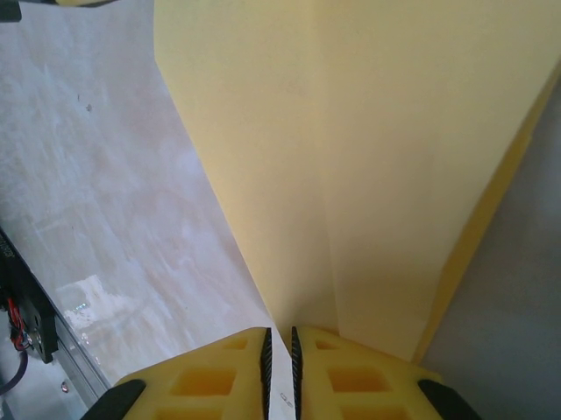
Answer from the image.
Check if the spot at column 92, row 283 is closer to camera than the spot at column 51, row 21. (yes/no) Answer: no
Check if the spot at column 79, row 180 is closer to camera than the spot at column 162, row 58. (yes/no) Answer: no
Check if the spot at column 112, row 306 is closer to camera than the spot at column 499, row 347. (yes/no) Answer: no
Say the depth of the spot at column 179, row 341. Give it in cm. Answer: 14.4 centimeters
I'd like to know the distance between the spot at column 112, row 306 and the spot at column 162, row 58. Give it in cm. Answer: 13.7 centimeters
